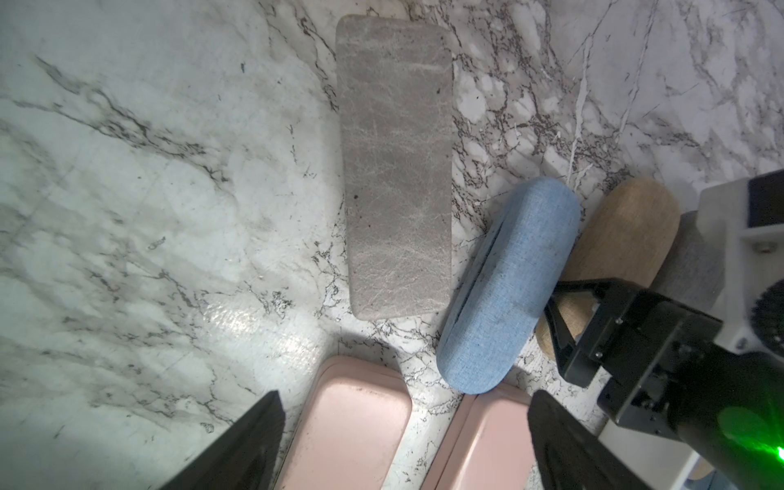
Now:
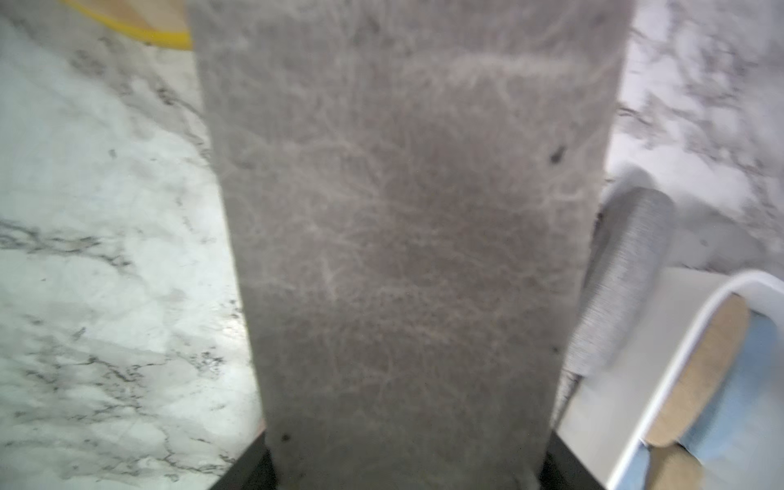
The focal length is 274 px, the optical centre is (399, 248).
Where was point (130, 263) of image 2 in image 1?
[228, 181]
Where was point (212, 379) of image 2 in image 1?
[276, 322]
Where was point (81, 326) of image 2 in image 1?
[162, 235]
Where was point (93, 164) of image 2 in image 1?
[221, 73]
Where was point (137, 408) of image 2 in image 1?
[193, 339]
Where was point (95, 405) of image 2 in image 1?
[151, 326]
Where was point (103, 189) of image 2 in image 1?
[224, 100]
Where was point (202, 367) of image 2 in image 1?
[270, 307]
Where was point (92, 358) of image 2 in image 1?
[163, 273]
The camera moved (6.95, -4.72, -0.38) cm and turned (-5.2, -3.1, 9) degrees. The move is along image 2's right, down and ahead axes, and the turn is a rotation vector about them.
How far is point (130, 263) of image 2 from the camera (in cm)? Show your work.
In image 1: (228, 181)
Lens distortion: small
Without the rotation = (228, 181) rotated by (5.2, 3.1, -9) degrees = (234, 183)
Shift in x = 234 - 130 = 104 px
Pixels from centre = 234 - 399 = -165 px
Depth = (focal length * move right - pixels from centre * move ahead) / shift = (274 * 6.95 - (-165) * (-0.38)) / 104 = (1904.3 - 62.7) / 104 = 1841.6 / 104 = 17.7 cm
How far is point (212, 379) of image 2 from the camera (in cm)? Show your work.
In image 1: (276, 322)
Lens distortion: small, but non-square pixels can throw off triangulation
Depth by eye: about 20.0 cm
